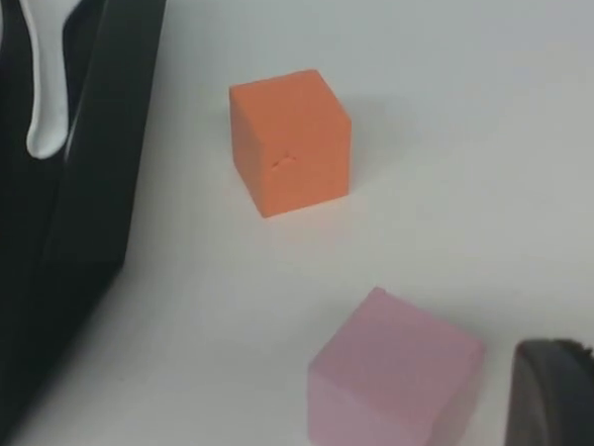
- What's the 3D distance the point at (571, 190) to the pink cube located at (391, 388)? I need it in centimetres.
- Around 13.6 centimetres.
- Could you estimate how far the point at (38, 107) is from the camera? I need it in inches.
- Around 13.4 inches.
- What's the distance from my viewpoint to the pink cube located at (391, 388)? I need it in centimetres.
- Around 22.8 centimetres.
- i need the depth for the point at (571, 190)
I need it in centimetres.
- Around 33.0 centimetres.
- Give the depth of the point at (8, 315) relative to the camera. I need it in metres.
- Around 0.282 metres.
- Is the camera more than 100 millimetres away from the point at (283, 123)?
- Yes.
